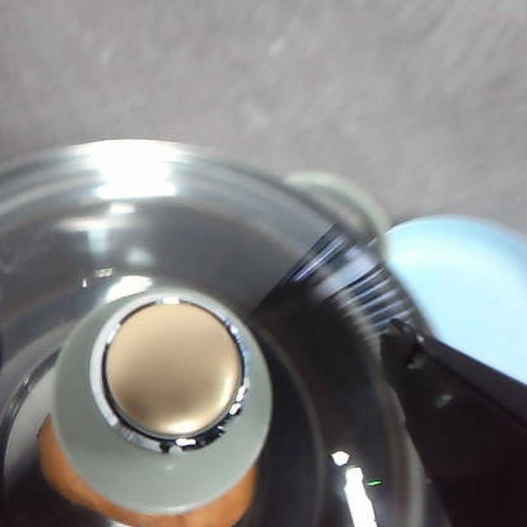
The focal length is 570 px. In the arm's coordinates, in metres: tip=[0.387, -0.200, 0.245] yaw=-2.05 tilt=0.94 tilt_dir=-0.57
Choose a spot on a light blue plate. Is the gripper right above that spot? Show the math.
Light blue plate: at (474, 288)
Where the gripper would land: (179, 417)
Offset right in the image ≈ 0.230 m
Offset up in the image ≈ 0.147 m
Image right, in the arm's axes = (cos(yaw), sin(yaw)) = (cos(-2.05), sin(-2.05)) = (-0.461, -0.887)
Image up, in the arm's axes = (-sin(yaw), cos(yaw)) = (0.887, -0.461)
Move = offset right · image right + offset up · image up = 0.230 · (-0.461, -0.887) + 0.147 · (0.887, -0.461) = (0.024, -0.272) m
New position = tip + move = (0.387, -0.200) + (0.024, -0.272) = (0.411, -0.472) m
Distance to move = √(0.024² + (-0.272)²) = 0.273 m
Lined up (within 0.02 m)? 0.273 ≥ 0.02, so no
